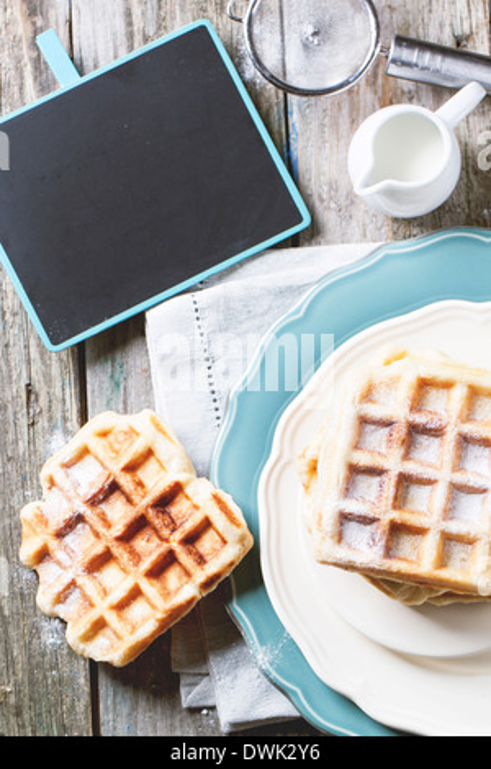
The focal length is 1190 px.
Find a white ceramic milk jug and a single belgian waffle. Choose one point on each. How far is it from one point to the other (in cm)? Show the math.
White ceramic milk jug: pixel (411, 156), depth: about 64.1 cm
Single belgian waffle: pixel (128, 535), depth: about 63.8 cm
Gap across the image: about 25.4 cm
Depth gap = 64.1 - 63.8 = 0.3 cm
Straight-line distance = sqrt(gap across the image^2 + depth gap^2) = sqrt(25.4^2 + 0.3^2) = 25.4 cm
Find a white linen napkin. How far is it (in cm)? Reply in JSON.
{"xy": [195, 414], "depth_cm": 66.7}
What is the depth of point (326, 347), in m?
0.643
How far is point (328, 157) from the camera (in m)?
0.676
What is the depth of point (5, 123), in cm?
67.9
